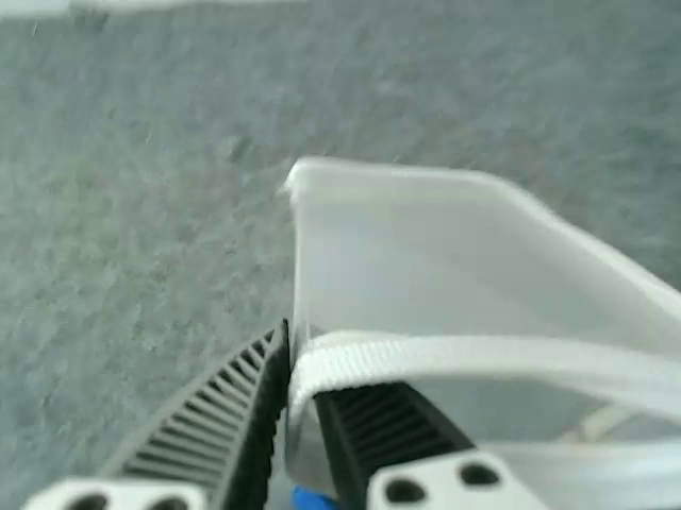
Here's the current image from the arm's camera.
Query: Is distance camera to the spot at pixel column 109, row 285 smaller than 20 cm?
Result: nope
Query: Work out how far the spot at pixel column 596, row 129 is from the camera's viewpoint. Tell me briefly.
Result: It's about 33.7 cm away.
Query: Report the depth value at the spot at pixel column 268, row 169. Tell me briefly.
Result: That's 33.9 cm.
Query: distance the spot at pixel column 424, row 452 and the spot at pixel column 401, row 490
Tell me briefly.
Result: It comes to 1.1 cm.
Query: From where the camera is, is the spot at pixel column 401, row 490 the more distant one compared to the spot at pixel column 113, row 411?
Result: nope
Query: Find the depth of the spot at pixel column 424, row 452. Tell me briefly.
Result: It's 8.2 cm away.
Query: How far off is the spot at pixel column 368, row 429 from whoever took this picture? Tell me briefly.
Result: 8.9 cm.
Query: Roughly how far is the spot at pixel column 268, row 169 from the spot at pixel column 596, row 129 in the actual scene? Tell me briefly.
Result: Around 23.1 cm.
